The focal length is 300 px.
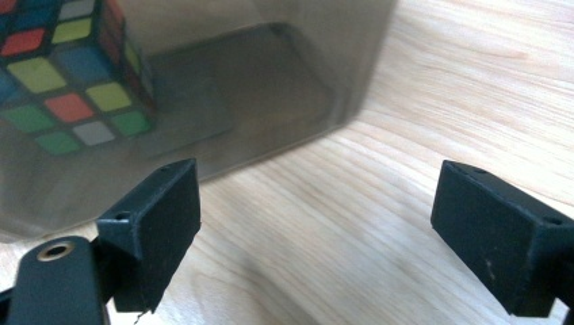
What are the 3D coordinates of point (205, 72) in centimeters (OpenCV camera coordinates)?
(-5.5, -6.0, 19.7)

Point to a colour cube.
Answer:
[61,67]

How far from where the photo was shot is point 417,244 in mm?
121

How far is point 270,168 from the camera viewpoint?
0.15m

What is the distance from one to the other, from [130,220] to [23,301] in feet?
0.07

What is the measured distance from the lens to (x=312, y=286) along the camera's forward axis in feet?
0.38

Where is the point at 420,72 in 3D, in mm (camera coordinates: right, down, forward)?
(84, -56, 184)

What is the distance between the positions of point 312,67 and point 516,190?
0.476ft

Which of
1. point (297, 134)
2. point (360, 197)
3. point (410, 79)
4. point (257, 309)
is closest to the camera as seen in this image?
point (257, 309)

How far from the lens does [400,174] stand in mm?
142

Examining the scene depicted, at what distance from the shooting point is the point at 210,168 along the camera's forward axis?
150 mm

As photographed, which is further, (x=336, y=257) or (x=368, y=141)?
(x=368, y=141)

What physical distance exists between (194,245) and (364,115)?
0.365ft

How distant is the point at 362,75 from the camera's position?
0.19 meters

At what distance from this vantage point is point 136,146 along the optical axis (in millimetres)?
161

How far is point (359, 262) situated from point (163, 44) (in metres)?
0.20

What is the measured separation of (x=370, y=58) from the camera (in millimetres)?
195

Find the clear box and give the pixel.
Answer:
[257, 87]
